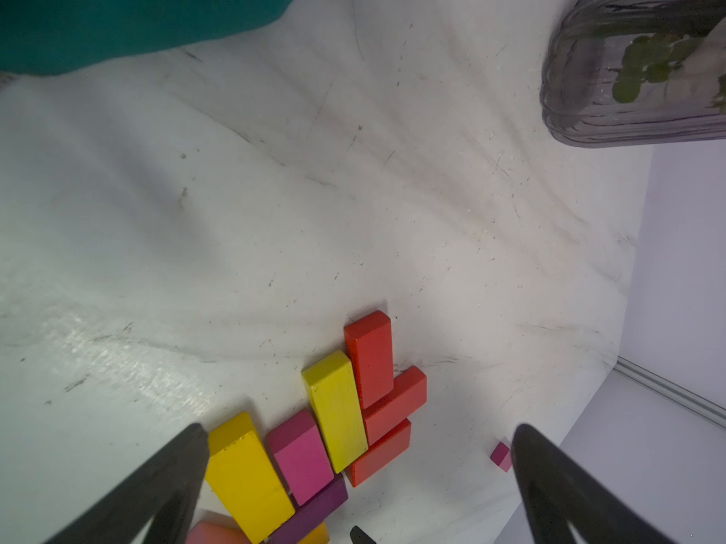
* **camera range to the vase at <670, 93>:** 6.9 inches.
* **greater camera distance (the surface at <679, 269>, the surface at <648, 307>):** The surface at <648, 307>.
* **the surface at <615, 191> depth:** 15.0 inches.
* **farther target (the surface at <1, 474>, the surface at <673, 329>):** The surface at <673, 329>.
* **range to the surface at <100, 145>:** 4.1 inches.
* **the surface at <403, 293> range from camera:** 8.5 inches.
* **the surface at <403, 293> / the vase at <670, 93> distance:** 7.5 inches.
